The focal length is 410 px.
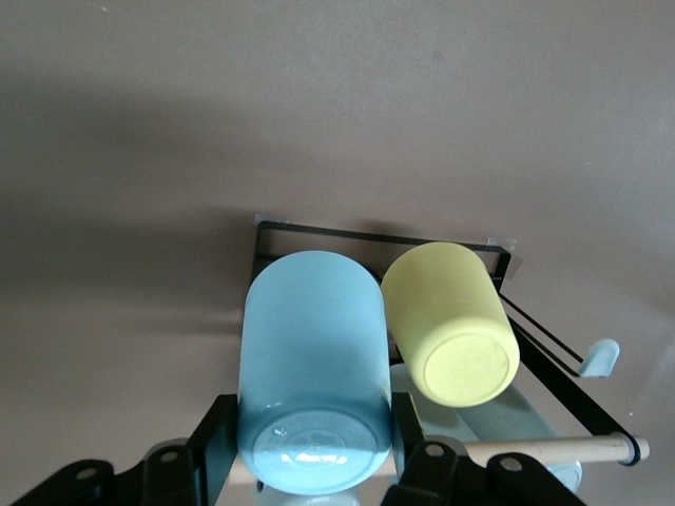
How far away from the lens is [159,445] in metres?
0.12

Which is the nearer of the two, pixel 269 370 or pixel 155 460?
pixel 155 460

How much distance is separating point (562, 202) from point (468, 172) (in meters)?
0.11

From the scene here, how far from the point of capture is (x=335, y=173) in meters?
0.32

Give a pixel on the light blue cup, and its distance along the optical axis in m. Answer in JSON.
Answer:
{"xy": [311, 374], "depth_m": 0.139}

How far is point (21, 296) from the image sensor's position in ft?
0.99

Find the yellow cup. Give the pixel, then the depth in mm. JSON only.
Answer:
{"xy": [452, 322], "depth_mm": 206}

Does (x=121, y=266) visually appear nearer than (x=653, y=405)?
Yes

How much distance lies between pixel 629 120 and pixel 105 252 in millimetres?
454

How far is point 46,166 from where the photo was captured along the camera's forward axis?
0.889ft

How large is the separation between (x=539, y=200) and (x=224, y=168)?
27.9 centimetres

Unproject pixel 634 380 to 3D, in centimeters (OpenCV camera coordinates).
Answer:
(37.5, 15.6, 51.7)

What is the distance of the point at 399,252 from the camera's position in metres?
0.36

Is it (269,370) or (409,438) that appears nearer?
(409,438)

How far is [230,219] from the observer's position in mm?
315

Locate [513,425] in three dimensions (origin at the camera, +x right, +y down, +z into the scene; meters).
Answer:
(0.113, 0.110, 0.266)

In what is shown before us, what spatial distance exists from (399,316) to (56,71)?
26.0cm

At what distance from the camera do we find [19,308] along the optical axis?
304mm

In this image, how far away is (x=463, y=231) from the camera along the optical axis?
0.37m
